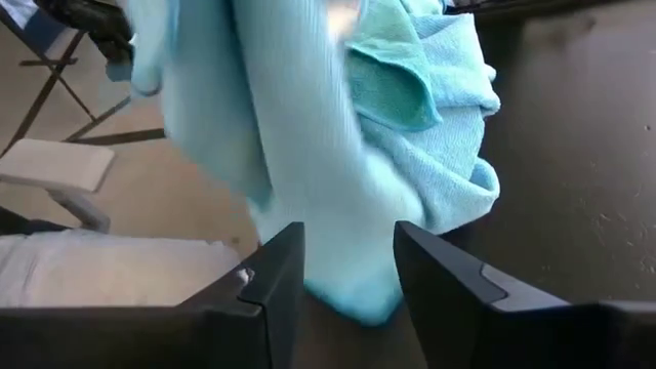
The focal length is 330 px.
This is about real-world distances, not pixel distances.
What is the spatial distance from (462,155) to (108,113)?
190.4 cm

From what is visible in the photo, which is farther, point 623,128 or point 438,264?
point 623,128

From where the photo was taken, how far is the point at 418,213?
236 millimetres

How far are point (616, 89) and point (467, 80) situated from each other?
0.944ft

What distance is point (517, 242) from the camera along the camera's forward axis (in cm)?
30.7

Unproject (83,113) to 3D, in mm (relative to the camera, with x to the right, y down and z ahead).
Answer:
(-1250, -366, 1707)

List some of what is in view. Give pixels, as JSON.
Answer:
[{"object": "pale-blue cloth", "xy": [343, 257]}, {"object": "hanging pale-blue towel", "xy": [309, 154]}]

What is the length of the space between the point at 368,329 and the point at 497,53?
39.0 centimetres

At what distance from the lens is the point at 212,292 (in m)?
0.06

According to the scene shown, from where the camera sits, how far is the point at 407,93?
21.0cm

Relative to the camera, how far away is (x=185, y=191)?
133.3 centimetres

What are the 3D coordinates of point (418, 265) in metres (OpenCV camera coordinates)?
(0.024, 0.021, 0.086)

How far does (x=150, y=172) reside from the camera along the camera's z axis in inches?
55.57

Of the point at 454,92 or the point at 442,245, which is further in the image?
the point at 454,92

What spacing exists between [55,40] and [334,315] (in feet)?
9.11

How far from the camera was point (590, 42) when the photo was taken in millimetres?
431

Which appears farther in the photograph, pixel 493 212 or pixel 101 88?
pixel 101 88

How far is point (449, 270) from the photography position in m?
0.07
